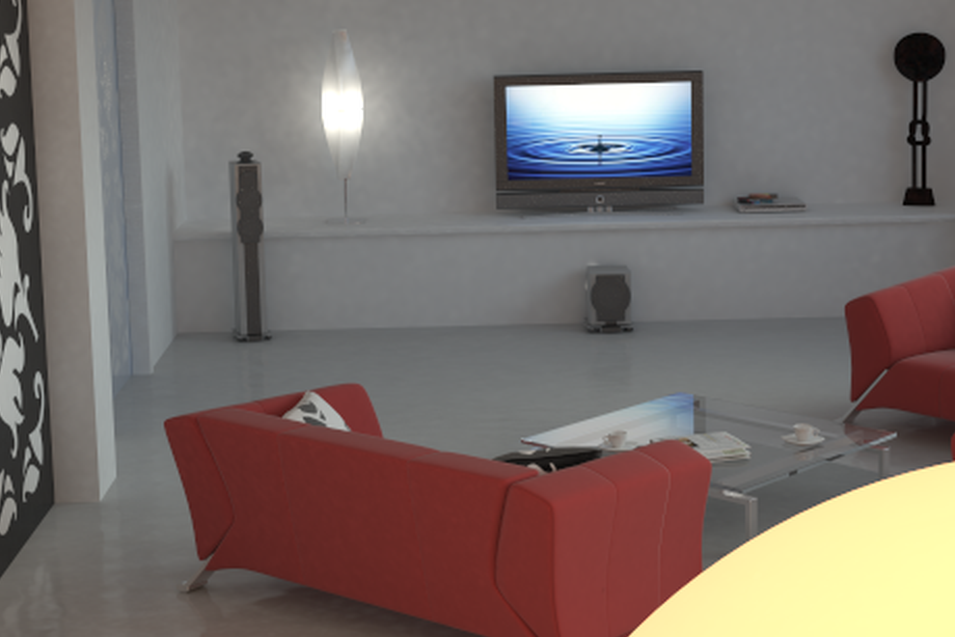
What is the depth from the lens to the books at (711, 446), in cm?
760.6
